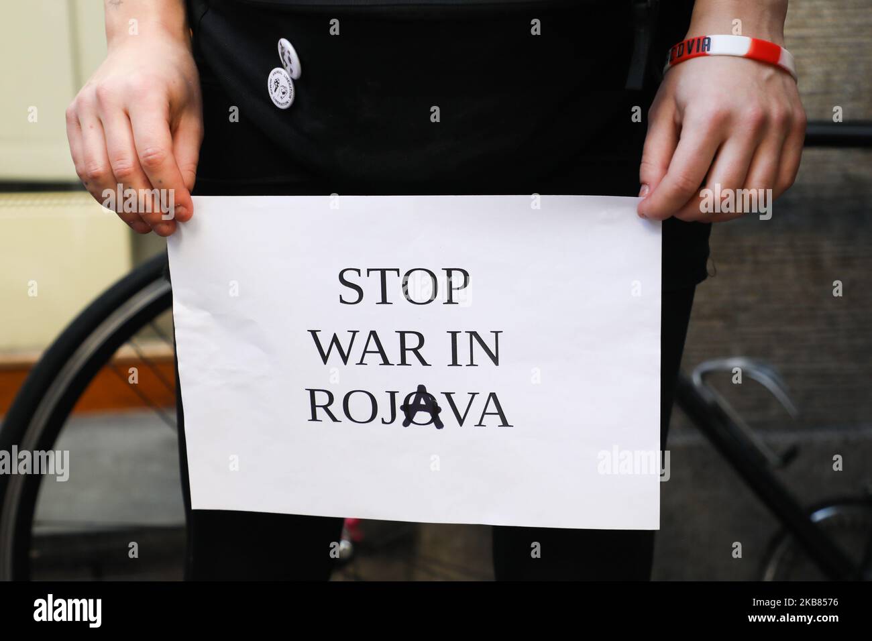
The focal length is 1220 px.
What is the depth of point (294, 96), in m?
0.715
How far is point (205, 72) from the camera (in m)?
0.769
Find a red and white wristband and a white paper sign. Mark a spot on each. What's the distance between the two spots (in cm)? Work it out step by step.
Red and white wristband: at (732, 49), depth ≈ 66.6 cm
White paper sign: at (452, 336), depth ≈ 75.1 cm
Gap in the image plane ≈ 21.9 cm
Depth gap = 75.1 - 66.6 = 8.5 cm
Distance = √(gap in the image plane² + depth gap²) = √(21.9² + 8.5²) = 23.5 cm
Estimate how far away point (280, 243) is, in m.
0.752
